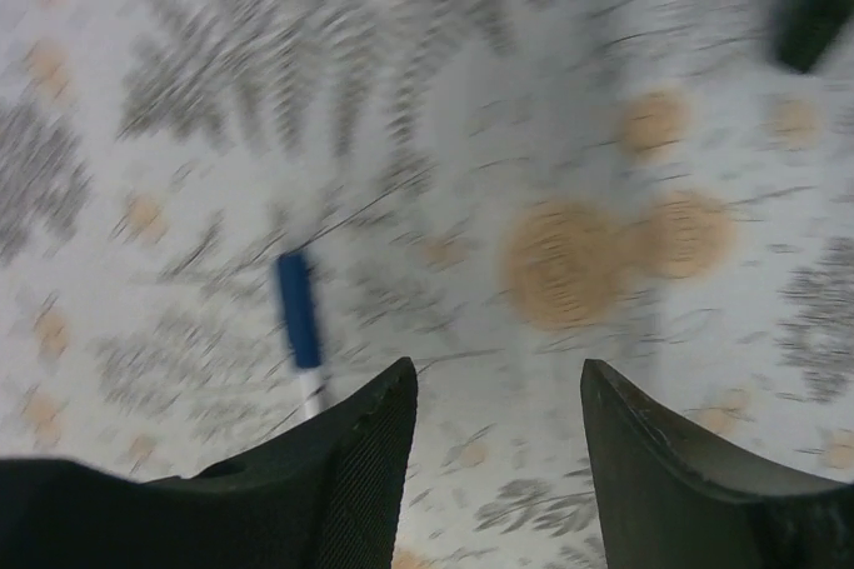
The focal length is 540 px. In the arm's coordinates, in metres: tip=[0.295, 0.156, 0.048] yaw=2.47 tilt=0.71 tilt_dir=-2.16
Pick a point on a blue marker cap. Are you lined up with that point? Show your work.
Blue marker cap: at (294, 274)
Going straight down, the gripper lands at: (512, 336)
Offset right in the image ≈ -0.076 m
Offset up in the image ≈ 0.023 m
Image right, in the arm's axes = (cos(yaw), sin(yaw)) = (cos(2.47), sin(2.47)) = (-0.783, 0.622)
Image up, in the arm's axes = (-sin(yaw), cos(yaw)) = (-0.622, -0.783)
Move = offset right × image right + offset up × image up = -0.076 × (-0.783, 0.622) + 0.023 × (-0.622, -0.783) = (0.045, -0.065) m
Goal = tip + move = (0.295, 0.156) + (0.045, -0.065) = (0.340, 0.091) m
Length of the move = √(0.045² + (-0.065)²) = 0.079 m
Lined up (within 0.02 m)? 0.079 ≥ 0.02, so no
